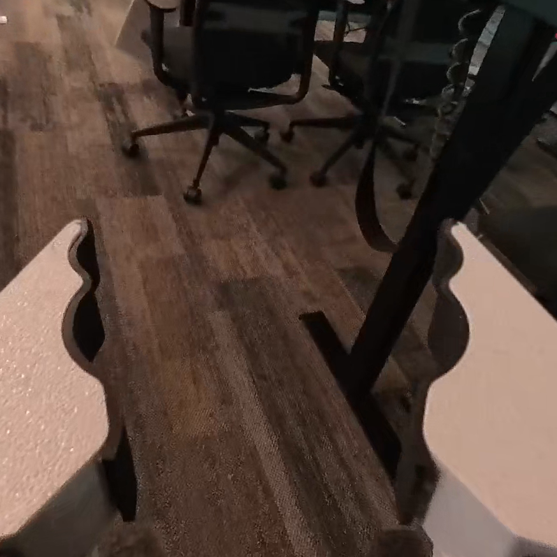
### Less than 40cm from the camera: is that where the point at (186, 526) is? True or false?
False

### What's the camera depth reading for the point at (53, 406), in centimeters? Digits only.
8

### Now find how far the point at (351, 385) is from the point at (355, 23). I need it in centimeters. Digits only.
189

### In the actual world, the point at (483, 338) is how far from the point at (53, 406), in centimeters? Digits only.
7

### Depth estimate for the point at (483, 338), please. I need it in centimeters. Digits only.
9

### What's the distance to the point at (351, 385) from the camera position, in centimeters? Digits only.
137

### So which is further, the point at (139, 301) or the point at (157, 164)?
point at (157, 164)

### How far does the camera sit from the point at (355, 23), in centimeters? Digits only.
247

